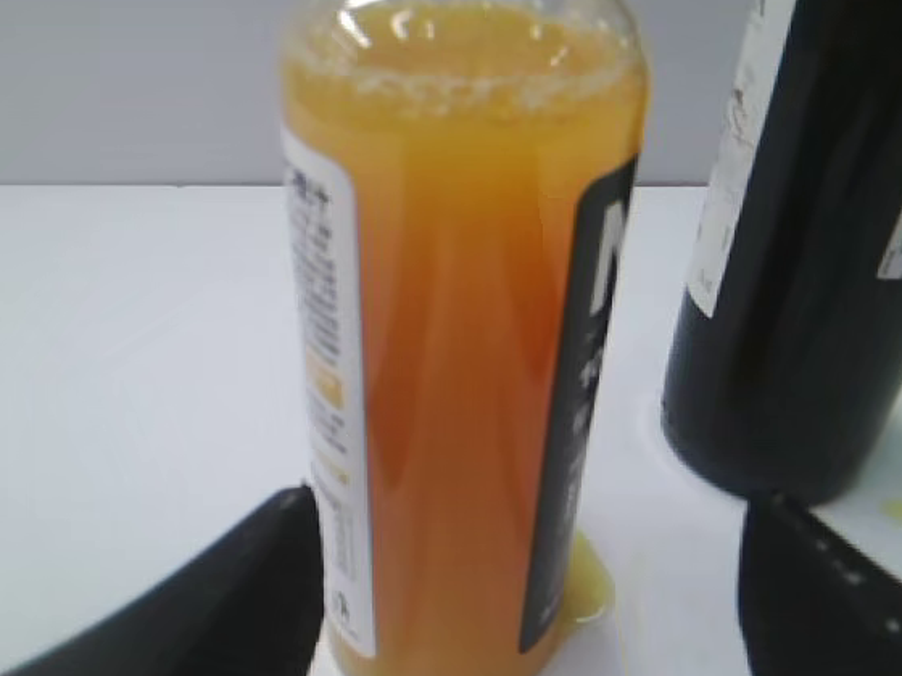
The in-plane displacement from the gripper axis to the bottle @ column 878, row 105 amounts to 7 cm right and 6 cm up.
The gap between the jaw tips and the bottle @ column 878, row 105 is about 11 cm.
